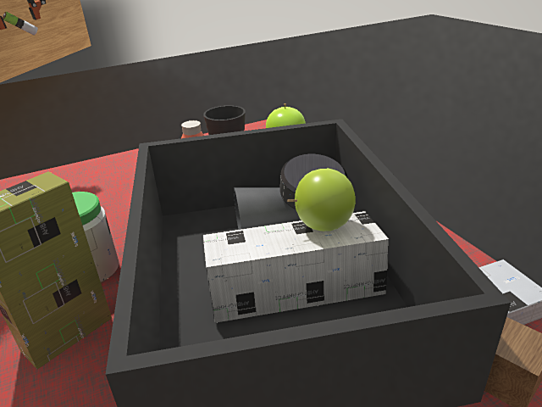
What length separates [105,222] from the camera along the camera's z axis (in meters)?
0.554

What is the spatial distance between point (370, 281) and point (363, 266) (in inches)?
0.87

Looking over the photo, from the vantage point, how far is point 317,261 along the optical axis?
0.484 m

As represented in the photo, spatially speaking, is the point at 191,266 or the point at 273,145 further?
the point at 273,145

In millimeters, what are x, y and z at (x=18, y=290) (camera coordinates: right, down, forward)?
(-235, 81, 419)

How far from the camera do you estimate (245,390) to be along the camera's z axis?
0.343 meters

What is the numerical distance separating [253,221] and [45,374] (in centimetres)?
28.4

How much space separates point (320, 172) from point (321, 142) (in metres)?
0.206

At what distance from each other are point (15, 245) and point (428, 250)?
0.382 metres

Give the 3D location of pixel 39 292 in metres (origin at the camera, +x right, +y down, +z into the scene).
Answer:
(-0.225, 0.086, 0.436)

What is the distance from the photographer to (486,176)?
2.308 metres

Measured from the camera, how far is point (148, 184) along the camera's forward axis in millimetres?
580

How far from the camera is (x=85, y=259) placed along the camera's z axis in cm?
46.6

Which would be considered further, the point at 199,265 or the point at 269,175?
the point at 269,175

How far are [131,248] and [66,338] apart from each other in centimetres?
13.9

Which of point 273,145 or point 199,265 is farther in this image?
point 273,145

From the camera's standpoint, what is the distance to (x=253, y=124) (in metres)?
1.010

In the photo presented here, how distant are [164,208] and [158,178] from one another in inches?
2.02

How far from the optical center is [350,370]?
35.4 cm

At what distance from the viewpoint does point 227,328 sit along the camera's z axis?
1.621ft

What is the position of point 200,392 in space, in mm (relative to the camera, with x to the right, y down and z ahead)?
(-52, 139, 335)
